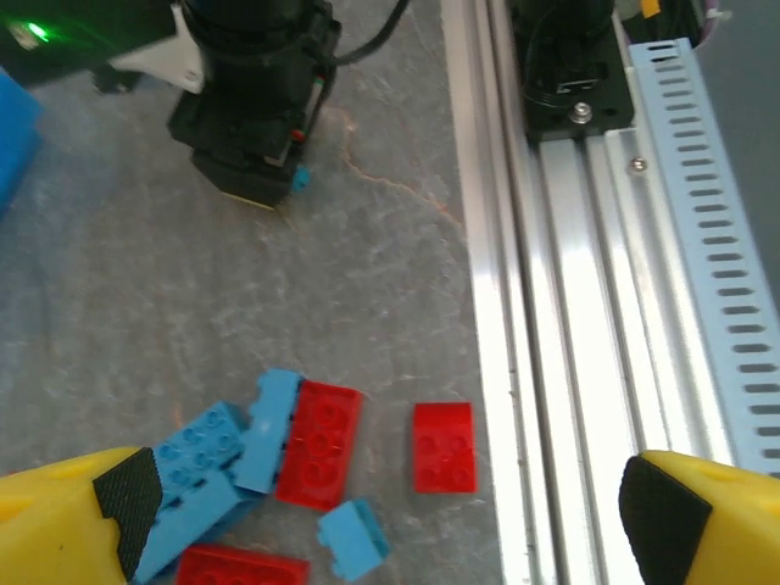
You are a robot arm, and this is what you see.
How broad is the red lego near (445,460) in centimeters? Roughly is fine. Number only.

3

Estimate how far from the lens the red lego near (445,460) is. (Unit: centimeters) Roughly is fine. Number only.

25

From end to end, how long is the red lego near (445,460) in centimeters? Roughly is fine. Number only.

5

